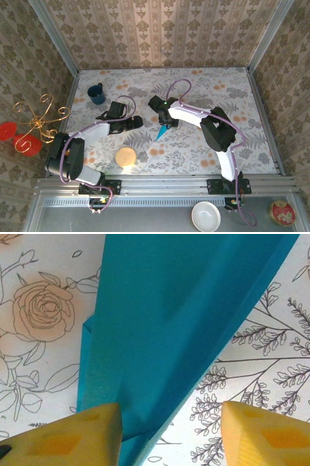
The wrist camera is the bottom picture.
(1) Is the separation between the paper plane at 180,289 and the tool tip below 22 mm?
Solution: no
